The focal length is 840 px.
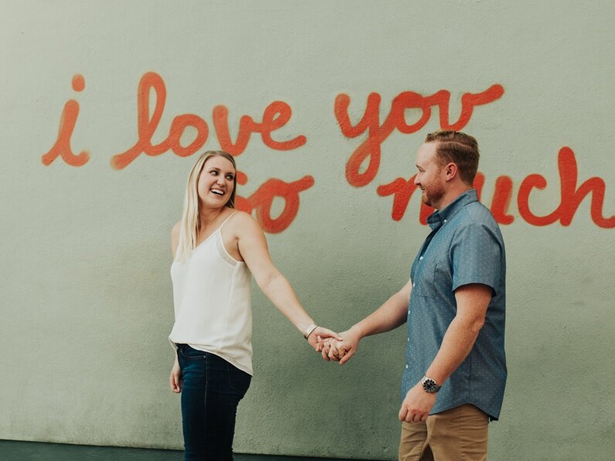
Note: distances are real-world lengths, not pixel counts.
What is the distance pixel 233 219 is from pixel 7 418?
5.19 ft

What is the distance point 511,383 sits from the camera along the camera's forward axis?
368 centimetres

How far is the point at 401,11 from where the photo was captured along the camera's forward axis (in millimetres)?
3744

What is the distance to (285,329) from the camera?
3766 mm

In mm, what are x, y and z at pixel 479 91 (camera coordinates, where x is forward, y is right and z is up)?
(3711, 741, 602)

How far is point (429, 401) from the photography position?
2857 mm

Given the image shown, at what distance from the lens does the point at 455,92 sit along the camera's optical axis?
3.72 m

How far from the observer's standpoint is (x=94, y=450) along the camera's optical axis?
385 centimetres

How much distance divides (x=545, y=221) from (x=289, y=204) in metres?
1.11

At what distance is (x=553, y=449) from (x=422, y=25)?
1.92 m

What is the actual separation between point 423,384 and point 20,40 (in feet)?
8.17

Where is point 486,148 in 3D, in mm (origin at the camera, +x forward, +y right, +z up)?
(3697, 769, 353)

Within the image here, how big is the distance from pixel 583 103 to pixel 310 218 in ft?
4.14

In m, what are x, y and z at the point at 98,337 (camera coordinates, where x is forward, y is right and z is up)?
(3.87, -0.98, -0.51)

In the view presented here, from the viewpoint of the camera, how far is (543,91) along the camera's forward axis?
369 centimetres

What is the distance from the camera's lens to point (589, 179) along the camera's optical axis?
366 cm

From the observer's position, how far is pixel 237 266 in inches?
129

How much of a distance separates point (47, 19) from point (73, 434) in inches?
77.3
